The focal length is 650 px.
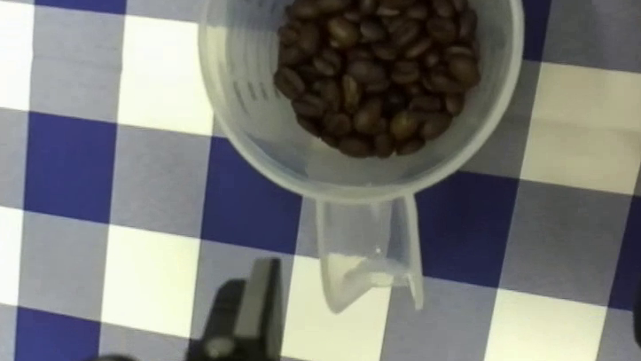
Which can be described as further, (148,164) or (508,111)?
(148,164)

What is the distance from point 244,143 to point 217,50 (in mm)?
30

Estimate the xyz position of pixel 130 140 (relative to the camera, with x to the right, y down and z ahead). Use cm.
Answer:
(-7.8, -1.6, 27.2)

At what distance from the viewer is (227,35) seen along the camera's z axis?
0.19m

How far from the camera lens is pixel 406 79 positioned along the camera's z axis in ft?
0.69

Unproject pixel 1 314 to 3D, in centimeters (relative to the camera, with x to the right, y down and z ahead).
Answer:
(-14.4, 6.1, 29.4)

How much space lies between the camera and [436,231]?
0.25 meters

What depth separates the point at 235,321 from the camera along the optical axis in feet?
0.41

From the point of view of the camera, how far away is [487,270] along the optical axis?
0.25 meters

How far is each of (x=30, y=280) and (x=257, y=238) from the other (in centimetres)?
10.7

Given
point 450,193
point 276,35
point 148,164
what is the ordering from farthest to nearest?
point 148,164 → point 450,193 → point 276,35

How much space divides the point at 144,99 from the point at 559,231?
6.75 inches

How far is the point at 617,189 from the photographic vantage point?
236 millimetres

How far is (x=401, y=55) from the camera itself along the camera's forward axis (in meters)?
0.21

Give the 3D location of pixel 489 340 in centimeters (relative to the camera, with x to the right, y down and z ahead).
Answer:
(6.6, 6.3, 25.1)

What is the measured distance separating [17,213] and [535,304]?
0.22m

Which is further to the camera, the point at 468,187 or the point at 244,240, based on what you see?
the point at 244,240

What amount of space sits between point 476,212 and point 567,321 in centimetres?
5.4

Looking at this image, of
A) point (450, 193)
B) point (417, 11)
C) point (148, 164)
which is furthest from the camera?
point (148, 164)

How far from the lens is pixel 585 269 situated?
24.1 cm

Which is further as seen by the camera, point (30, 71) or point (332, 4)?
point (30, 71)

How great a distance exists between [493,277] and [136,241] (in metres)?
0.15

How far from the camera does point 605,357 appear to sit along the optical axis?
24.3cm
